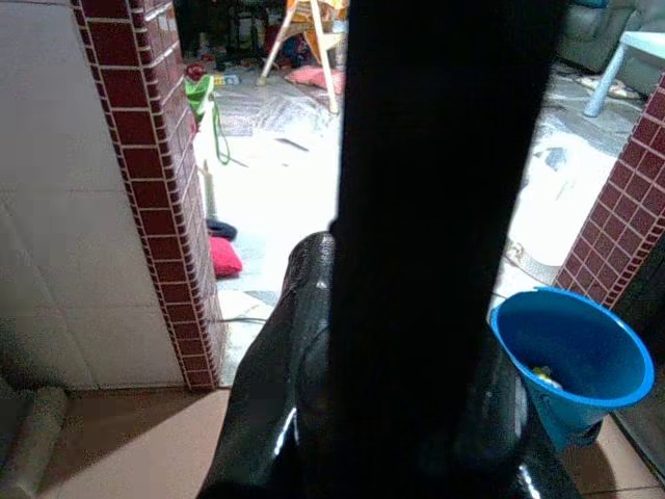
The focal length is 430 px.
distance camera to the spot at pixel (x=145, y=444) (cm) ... 83.0
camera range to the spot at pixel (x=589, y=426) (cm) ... 73.9
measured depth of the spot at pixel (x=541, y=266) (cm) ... 121.4
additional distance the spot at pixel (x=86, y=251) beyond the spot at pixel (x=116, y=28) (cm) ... 20.0
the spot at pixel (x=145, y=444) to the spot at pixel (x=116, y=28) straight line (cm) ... 73.6
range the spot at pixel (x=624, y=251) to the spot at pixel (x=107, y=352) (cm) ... 107.7
